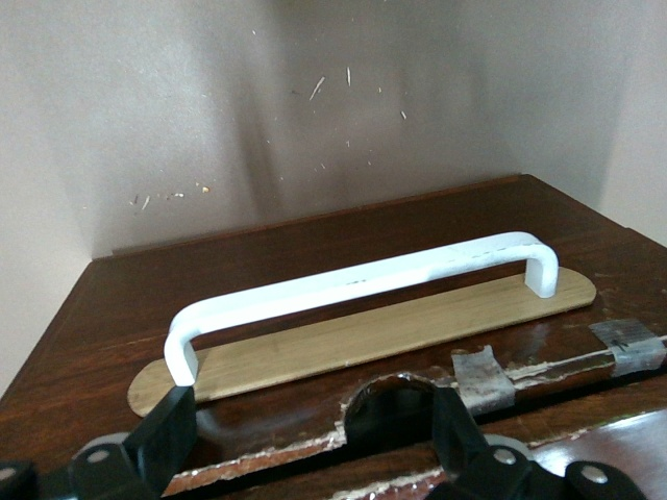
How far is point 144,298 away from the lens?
241 millimetres

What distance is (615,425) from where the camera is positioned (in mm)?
140

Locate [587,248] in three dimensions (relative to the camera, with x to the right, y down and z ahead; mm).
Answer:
(137, -3, 219)

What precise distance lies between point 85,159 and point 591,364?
30.4 centimetres

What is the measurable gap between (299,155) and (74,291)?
17.6cm

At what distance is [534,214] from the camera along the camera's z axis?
0.867 feet

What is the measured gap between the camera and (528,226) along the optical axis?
25.0 centimetres

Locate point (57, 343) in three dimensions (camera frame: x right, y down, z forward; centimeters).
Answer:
(-14.8, 4.7, 21.2)

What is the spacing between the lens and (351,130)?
0.29 meters

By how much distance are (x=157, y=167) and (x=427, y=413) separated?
234 mm

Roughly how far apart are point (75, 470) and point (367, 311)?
118mm

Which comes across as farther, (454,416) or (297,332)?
(297,332)

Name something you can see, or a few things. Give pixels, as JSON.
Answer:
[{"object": "drawer", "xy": [347, 306]}]

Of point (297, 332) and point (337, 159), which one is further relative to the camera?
point (337, 159)

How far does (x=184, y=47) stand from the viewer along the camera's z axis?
9.69 inches

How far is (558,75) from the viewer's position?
0.983 feet

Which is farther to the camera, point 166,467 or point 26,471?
point 166,467

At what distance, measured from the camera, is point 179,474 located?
0.438ft
